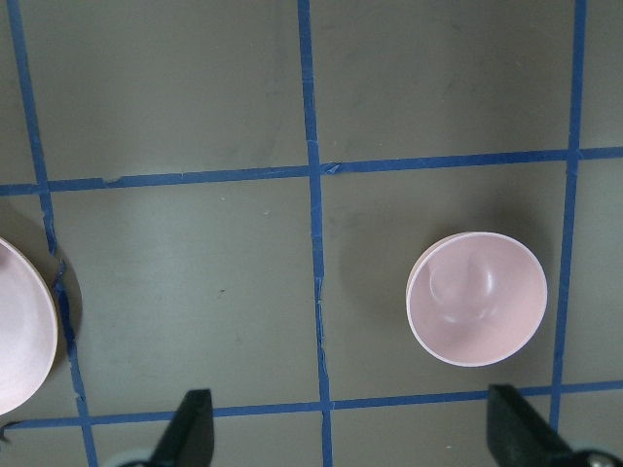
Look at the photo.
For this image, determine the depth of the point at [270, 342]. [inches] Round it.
17
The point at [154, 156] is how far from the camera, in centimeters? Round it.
40
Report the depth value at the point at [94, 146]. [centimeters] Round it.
39
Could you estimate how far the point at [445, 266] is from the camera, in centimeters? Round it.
42
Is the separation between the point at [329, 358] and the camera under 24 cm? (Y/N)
N
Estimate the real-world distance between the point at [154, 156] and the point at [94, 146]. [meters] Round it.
0.05
